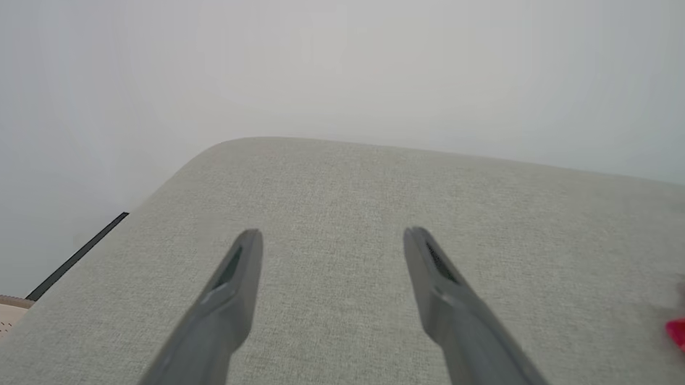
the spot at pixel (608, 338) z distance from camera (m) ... 0.233
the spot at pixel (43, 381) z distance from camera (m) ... 0.209
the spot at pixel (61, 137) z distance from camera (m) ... 0.720
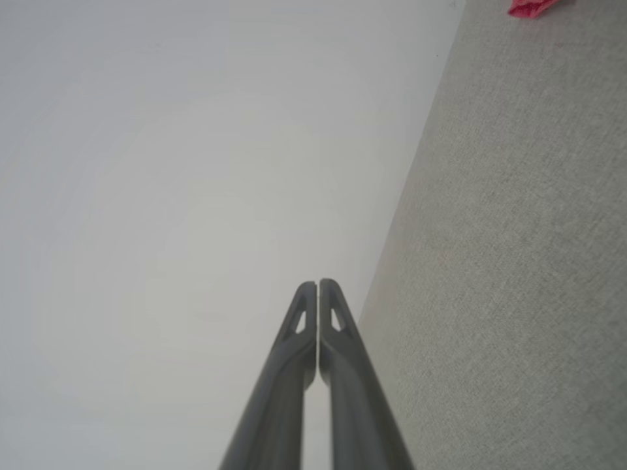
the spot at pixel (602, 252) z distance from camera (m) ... 0.139
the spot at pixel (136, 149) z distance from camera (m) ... 0.476
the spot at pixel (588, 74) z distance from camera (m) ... 0.153
